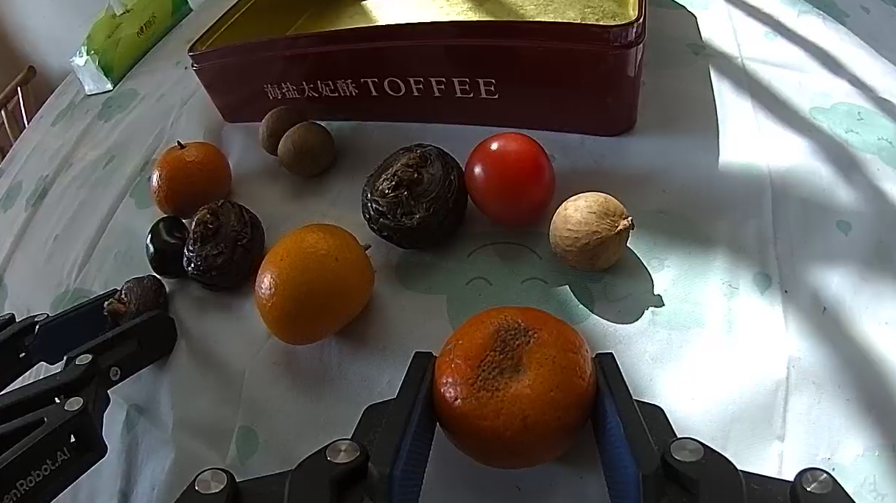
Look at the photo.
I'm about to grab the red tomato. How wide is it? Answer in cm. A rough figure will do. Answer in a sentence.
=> Side to side, the width of the red tomato is about 3 centimeters.
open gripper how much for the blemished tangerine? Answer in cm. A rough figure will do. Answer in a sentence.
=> The physical width of the blemished tangerine comes out to 4 centimeters.
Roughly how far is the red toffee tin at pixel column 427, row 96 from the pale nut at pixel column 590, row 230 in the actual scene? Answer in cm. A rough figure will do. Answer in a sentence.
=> In the real scene, the red toffee tin and the pale nut are separated by 10 centimeters, point to point.
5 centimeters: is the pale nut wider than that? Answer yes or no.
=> No
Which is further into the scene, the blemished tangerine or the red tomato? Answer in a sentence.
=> Between the red tomato and the blemished tangerine, the one that lies farther from the camera is the red tomato.
